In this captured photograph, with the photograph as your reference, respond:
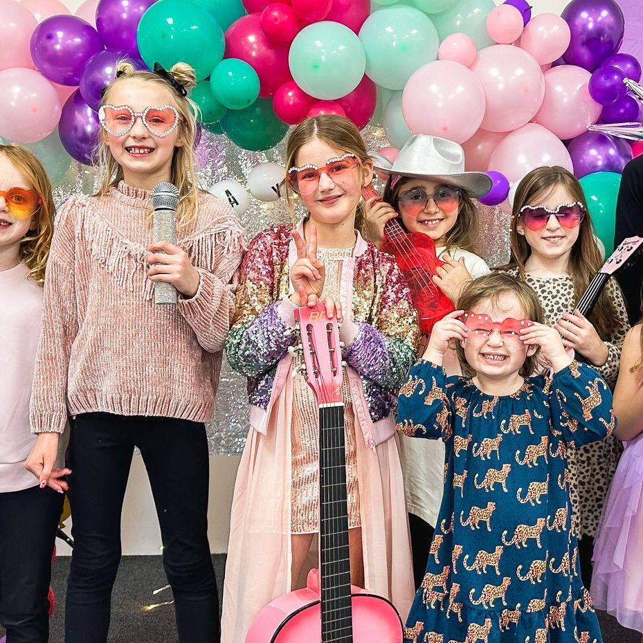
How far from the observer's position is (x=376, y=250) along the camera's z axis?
220 cm

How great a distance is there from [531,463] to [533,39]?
1.78 metres

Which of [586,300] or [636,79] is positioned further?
[636,79]

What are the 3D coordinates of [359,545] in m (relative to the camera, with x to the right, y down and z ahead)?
(0.09, 0.55, 2.09)

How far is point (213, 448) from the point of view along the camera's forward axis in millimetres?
3431

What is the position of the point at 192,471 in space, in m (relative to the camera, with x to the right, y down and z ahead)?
(-0.33, 0.38, 2.14)

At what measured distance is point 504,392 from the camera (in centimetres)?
197

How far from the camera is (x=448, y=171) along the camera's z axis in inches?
101

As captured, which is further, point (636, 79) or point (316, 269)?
point (636, 79)

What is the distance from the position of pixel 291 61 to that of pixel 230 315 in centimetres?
113

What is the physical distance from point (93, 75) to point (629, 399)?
198 cm

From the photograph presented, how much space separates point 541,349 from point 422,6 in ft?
5.23

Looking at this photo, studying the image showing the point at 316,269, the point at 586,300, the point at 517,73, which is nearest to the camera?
the point at 316,269

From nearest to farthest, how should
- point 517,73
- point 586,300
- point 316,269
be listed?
1. point 316,269
2. point 586,300
3. point 517,73

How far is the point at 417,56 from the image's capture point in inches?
113

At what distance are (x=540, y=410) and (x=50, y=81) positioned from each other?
213cm

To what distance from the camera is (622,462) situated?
2210 mm

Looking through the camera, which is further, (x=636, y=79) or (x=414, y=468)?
(x=636, y=79)

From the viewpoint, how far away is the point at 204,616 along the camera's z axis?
7.17ft

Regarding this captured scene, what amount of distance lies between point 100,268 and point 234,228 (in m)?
0.36

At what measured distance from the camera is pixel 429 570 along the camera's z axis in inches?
77.3

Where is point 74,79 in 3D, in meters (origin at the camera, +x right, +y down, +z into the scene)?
(-0.90, -0.88, 2.93)

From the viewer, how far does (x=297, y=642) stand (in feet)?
5.85
